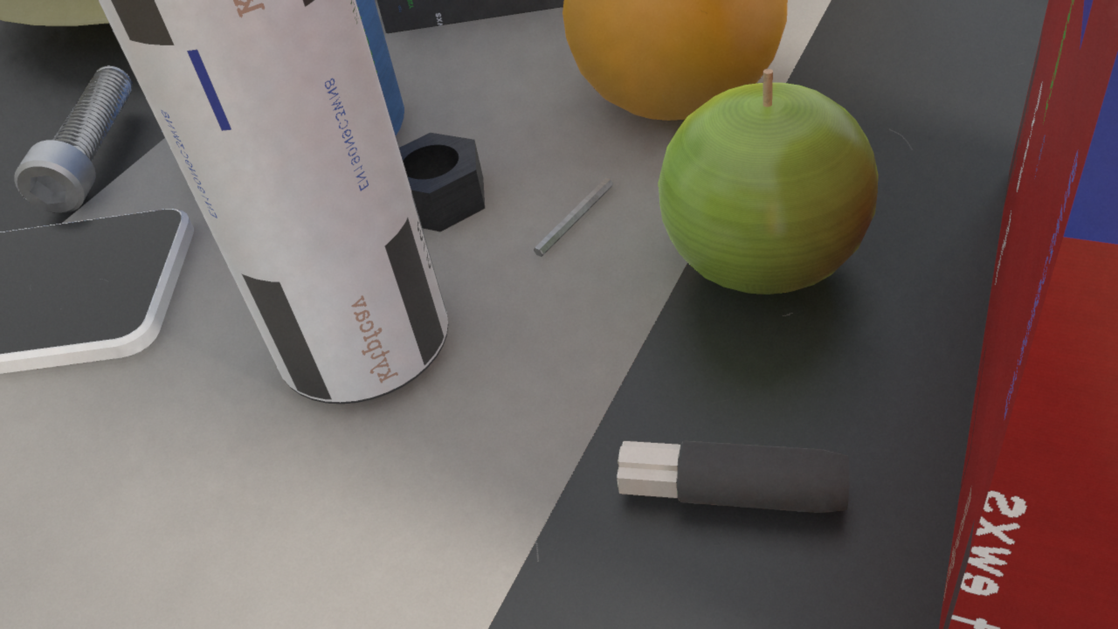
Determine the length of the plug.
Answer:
5 centimeters
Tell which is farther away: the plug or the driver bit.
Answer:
The driver bit
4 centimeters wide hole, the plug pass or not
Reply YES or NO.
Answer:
YES
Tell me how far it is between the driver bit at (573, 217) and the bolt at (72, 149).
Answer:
20 centimeters
